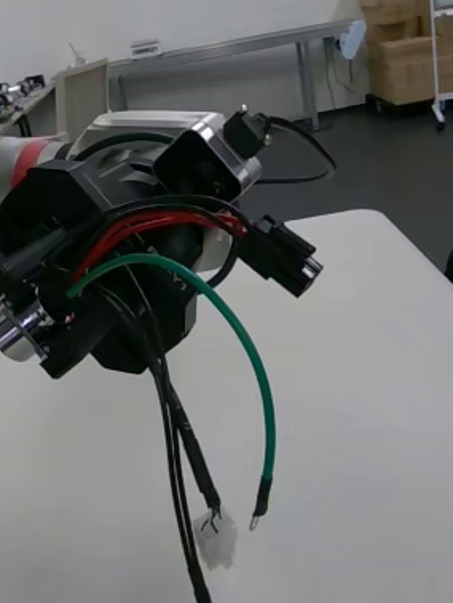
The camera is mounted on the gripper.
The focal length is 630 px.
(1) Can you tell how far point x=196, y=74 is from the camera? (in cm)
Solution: The depth of point x=196, y=74 is 464.7 cm.
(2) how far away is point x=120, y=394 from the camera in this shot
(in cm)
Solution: In this image, the depth of point x=120, y=394 is roughly 76.7 cm.
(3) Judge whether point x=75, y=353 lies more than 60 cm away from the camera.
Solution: no
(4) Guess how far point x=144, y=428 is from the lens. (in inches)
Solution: The depth of point x=144, y=428 is 27.6 in.
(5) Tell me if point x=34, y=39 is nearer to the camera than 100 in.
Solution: no
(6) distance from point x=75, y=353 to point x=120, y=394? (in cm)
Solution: The actual distance between point x=75, y=353 and point x=120, y=394 is close to 49.2 cm.
